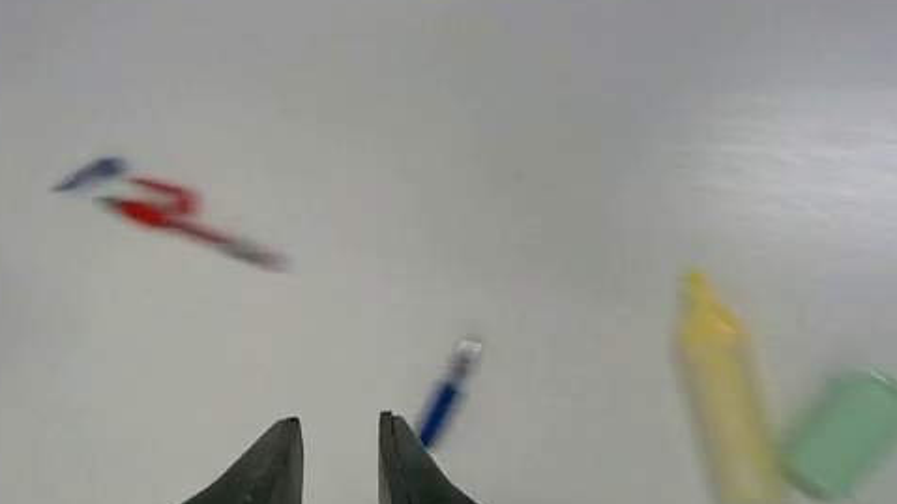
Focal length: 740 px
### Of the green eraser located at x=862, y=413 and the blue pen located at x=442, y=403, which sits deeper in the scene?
the blue pen

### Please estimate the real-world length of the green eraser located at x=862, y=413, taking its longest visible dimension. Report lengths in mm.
47 millimeters

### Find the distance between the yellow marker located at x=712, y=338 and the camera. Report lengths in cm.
27 centimeters

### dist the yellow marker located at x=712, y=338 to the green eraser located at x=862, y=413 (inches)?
2 inches

